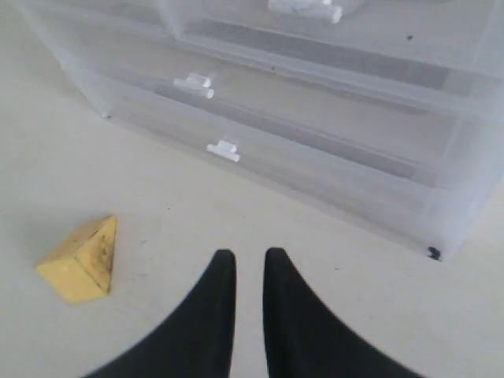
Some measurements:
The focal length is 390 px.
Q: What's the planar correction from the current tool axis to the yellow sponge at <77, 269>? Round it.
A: It's 12 centimeters to the left and 9 centimeters down in the gripper's frame.
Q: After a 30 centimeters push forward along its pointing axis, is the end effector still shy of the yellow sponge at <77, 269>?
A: No
